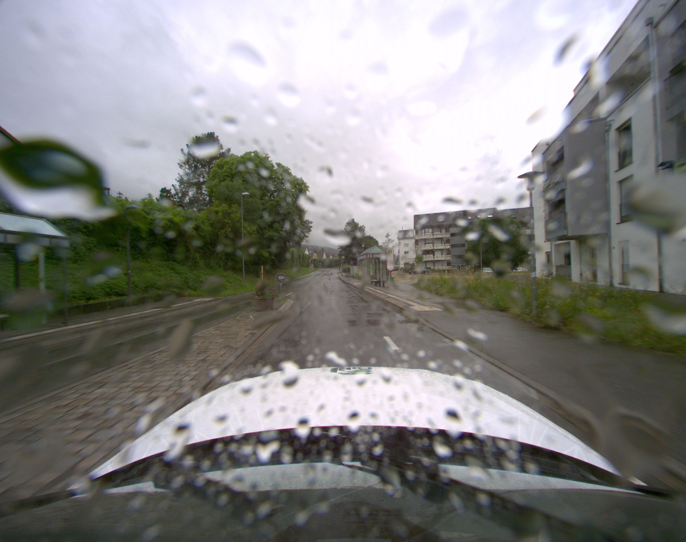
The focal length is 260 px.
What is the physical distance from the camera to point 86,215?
469 inches

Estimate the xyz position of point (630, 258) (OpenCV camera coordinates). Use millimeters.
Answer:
(15085, -577, 13723)

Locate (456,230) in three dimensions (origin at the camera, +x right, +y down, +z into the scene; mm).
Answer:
(26578, -9304, 62624)

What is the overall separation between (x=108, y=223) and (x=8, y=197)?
3.82 metres

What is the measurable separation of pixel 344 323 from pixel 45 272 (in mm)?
11333

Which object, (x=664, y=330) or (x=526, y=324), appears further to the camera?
(x=526, y=324)

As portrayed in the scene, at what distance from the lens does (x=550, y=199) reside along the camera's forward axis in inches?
752

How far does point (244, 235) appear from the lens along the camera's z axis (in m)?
22.4

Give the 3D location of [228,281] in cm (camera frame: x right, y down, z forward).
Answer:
(-911, 90, 1954)

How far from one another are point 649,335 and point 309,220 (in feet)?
123

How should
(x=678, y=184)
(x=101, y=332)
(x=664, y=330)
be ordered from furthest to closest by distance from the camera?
(x=678, y=184), (x=101, y=332), (x=664, y=330)

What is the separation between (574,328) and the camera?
20.7 feet

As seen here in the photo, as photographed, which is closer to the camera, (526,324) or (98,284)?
(526,324)

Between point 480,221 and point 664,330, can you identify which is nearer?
point 664,330

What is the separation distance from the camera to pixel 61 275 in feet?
32.3

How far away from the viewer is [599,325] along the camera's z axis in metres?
5.86

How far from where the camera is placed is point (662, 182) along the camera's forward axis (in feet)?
30.2

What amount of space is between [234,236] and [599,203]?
28135mm

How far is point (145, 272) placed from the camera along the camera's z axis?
1388cm

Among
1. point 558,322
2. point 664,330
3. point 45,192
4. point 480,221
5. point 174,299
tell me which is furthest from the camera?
point 480,221

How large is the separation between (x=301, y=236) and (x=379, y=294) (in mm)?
24436

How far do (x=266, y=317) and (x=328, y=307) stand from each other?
2.88m

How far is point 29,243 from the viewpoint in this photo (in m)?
6.62
